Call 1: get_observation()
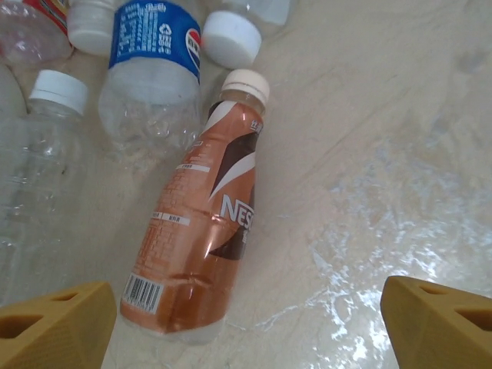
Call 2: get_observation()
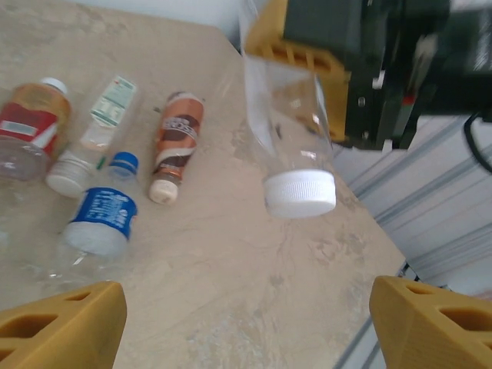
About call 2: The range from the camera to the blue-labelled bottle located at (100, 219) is 26.5 cm.
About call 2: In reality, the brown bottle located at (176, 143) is 4.9 cm wide.
